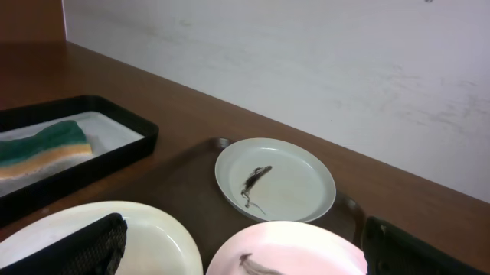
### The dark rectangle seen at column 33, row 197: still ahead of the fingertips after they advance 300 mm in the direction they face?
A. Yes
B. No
B

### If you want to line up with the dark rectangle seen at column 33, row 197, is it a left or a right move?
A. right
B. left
B

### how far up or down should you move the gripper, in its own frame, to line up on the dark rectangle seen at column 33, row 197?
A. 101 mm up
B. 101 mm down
B

